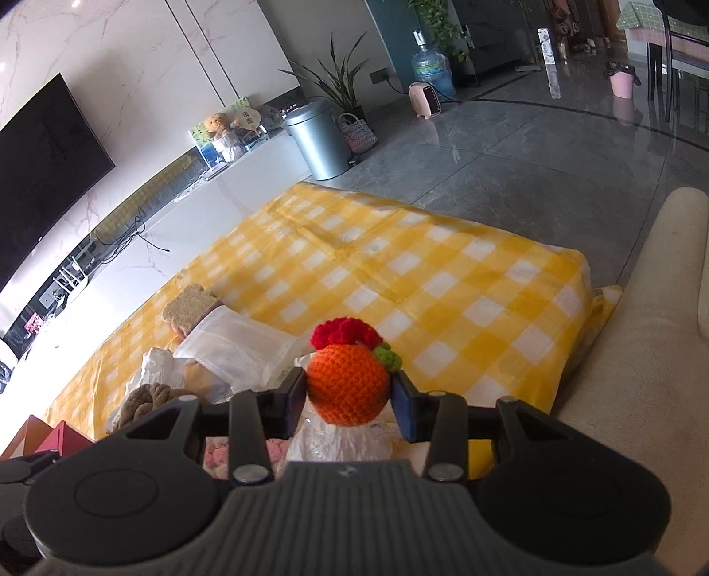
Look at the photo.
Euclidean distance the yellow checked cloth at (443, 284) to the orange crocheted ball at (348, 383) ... 21.4 centimeters
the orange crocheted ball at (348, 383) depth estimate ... 12.5 centimeters
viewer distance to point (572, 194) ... 90.1 centimeters
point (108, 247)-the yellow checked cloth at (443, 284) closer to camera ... the yellow checked cloth at (443, 284)
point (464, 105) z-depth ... 180.8 centimeters
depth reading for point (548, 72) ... 197.9 centimeters
